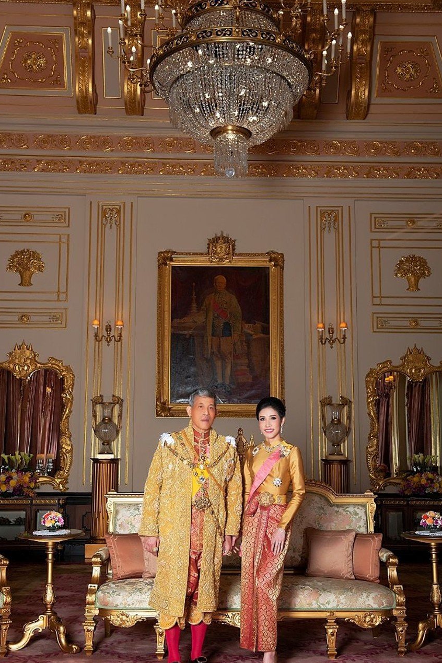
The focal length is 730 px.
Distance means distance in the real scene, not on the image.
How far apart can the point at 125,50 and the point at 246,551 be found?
6663 mm

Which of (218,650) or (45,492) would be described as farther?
(45,492)

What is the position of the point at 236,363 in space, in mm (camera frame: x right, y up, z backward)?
(209, -417, -9531)

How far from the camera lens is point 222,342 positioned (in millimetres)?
9577

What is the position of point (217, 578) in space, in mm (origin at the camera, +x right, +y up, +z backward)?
(-20, -1449, -4246)

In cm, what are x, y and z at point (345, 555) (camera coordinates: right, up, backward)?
(87, -156, -506)

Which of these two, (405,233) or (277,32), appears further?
(405,233)

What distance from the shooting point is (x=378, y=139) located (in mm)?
10069

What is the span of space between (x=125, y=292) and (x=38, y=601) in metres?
4.37

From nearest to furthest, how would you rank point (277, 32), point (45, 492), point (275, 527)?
point (275, 527) < point (277, 32) < point (45, 492)

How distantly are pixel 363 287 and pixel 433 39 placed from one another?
3308mm

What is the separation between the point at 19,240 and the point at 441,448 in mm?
6211

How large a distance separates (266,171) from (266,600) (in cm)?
688

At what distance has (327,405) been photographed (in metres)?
9.38

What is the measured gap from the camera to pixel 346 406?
9.46 m

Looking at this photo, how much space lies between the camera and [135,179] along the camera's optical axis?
9906 mm

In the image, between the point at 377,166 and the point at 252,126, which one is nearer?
the point at 252,126

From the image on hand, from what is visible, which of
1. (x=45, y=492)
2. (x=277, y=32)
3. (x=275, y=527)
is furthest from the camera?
(x=45, y=492)

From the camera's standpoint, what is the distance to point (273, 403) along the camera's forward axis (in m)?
4.36

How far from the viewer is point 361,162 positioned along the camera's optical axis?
10.0m

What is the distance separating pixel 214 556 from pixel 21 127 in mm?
7436

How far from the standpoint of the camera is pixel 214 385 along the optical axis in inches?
372

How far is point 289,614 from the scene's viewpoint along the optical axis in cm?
462
